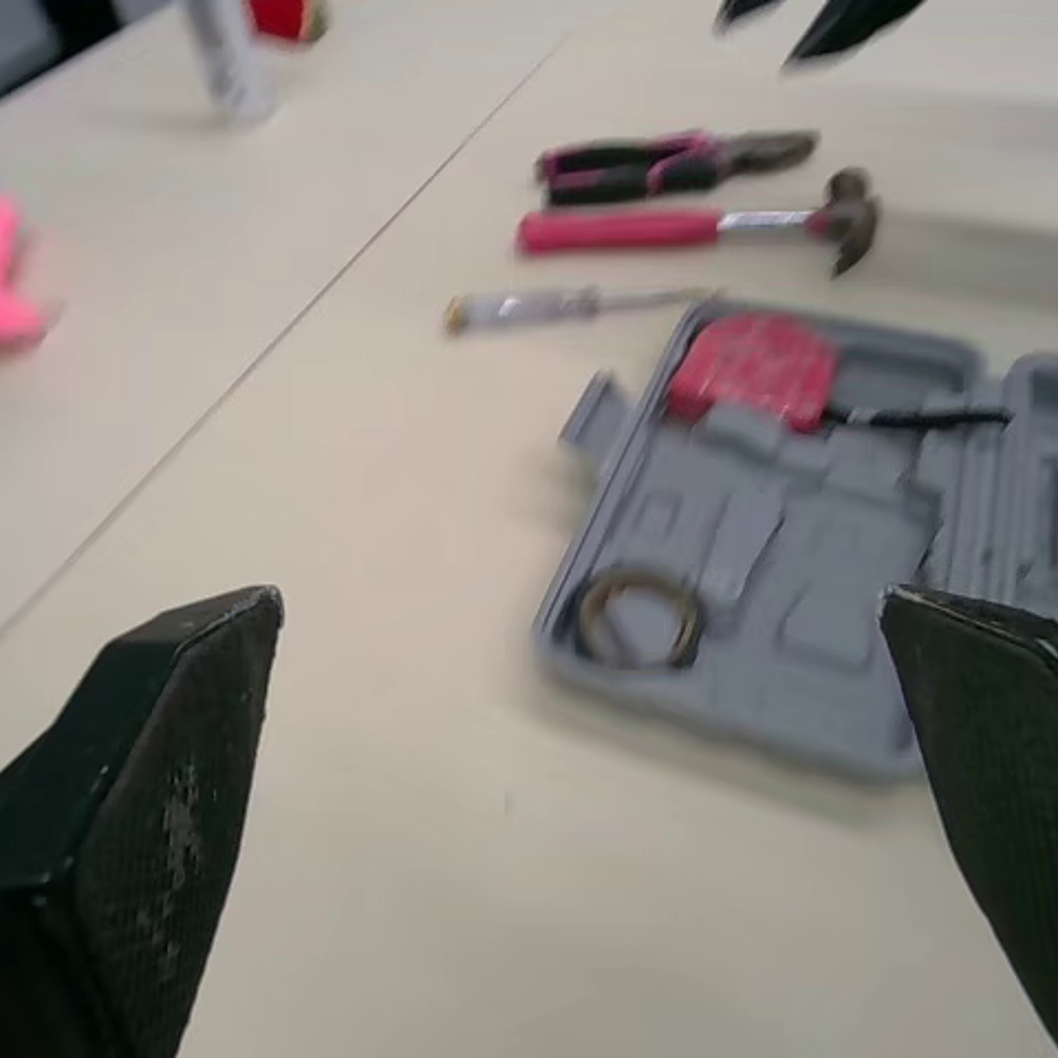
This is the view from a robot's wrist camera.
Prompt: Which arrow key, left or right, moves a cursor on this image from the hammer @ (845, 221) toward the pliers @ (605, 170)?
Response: Left.

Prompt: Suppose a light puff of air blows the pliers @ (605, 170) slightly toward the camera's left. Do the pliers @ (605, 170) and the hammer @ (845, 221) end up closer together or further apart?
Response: Further apart.

